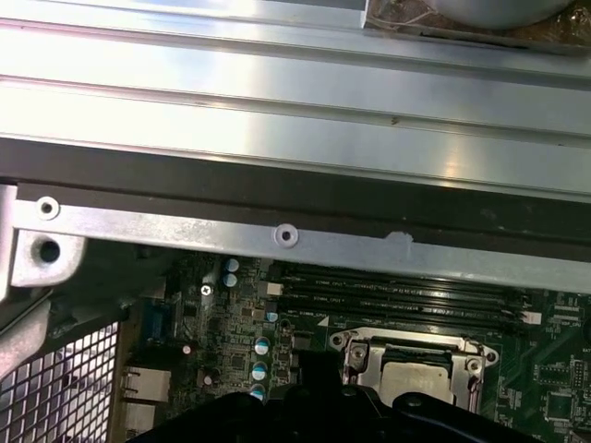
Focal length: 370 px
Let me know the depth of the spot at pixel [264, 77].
10 inches
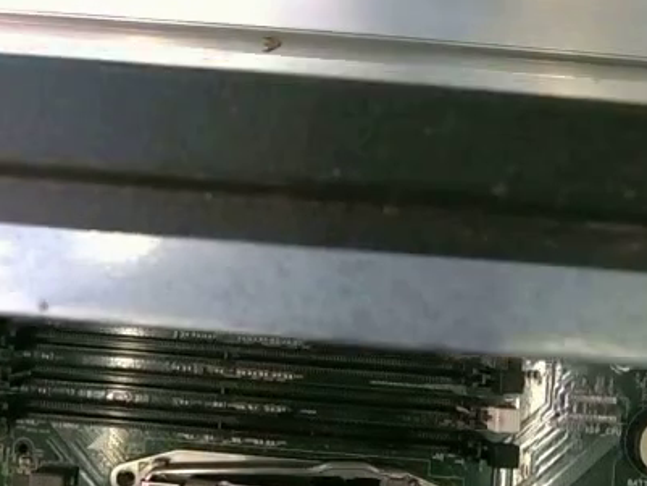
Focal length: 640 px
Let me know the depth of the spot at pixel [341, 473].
7 inches
